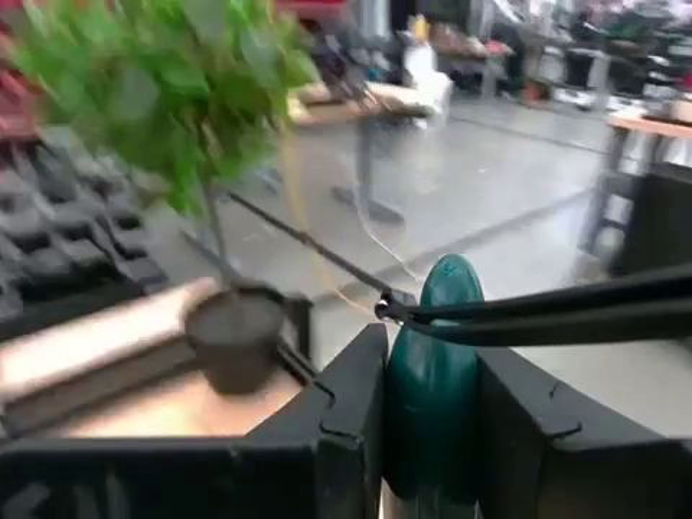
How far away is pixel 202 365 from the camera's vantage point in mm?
533

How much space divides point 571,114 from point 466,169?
9.363 feet

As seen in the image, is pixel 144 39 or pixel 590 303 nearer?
pixel 590 303

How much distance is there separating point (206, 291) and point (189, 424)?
0.150m

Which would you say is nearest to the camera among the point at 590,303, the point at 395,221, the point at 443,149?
the point at 590,303

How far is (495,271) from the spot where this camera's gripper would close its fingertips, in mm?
2482

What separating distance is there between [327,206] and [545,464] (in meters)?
3.206

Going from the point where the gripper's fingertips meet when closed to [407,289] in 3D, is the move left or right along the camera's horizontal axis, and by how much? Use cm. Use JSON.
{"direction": "right", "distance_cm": 29.3}

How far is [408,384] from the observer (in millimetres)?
80

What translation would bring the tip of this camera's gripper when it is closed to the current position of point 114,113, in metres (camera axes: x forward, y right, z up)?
(0.214, -0.173, 0.118)

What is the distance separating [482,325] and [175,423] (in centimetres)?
51.3

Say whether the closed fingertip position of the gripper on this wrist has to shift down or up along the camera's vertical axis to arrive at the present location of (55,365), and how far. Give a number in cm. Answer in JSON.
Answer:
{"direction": "down", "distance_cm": 10.9}

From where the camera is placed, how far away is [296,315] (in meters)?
0.660

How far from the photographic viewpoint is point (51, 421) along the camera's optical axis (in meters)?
0.495

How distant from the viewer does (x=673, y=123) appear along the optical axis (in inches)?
78.17

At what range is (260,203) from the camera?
3.247 m

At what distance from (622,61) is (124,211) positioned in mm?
5538

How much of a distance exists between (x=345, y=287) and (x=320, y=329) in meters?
0.355

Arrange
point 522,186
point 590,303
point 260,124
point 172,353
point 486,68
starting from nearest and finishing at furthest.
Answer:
point 590,303 → point 260,124 → point 172,353 → point 522,186 → point 486,68

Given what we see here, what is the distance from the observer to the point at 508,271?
2460 millimetres

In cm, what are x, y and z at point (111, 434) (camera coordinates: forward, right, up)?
(49.6, -24.4, -18.4)

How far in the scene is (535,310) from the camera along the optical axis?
0.065 meters

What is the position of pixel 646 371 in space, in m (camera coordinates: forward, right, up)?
(1.776, 1.202, -0.447)

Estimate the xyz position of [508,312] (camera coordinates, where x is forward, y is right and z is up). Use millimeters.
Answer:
(67, 24, -8)

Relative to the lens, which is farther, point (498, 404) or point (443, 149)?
point (443, 149)

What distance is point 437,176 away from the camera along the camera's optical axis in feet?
12.503
